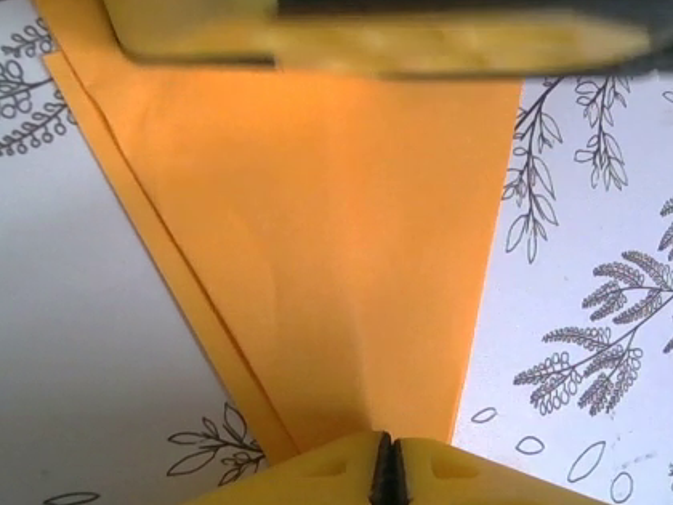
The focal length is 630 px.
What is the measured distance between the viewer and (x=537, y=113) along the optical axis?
11.7cm

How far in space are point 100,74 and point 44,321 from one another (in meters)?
0.032

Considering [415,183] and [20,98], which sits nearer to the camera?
[20,98]

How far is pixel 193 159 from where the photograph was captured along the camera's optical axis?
87mm

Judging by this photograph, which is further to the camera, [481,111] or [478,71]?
[481,111]

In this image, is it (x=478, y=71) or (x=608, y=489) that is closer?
(x=478, y=71)

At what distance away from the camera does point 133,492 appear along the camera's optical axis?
3.21 inches

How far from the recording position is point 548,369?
114mm

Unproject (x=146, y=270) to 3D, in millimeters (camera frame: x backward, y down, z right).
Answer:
(-84, 2, -25)

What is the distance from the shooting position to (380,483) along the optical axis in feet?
0.249

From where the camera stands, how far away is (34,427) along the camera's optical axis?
0.077 meters

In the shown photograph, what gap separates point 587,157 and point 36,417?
10.5 cm

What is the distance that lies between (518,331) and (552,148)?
36mm

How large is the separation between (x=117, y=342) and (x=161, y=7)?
0.042 m

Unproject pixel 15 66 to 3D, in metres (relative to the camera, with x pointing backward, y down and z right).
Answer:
(-0.079, -0.023, -0.040)

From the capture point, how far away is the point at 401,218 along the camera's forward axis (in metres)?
0.101

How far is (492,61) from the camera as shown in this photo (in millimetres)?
70

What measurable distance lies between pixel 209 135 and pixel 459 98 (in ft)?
0.148

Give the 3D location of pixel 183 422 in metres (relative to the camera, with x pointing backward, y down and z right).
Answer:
(-0.085, 0.023, -0.020)

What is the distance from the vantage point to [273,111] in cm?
9.2
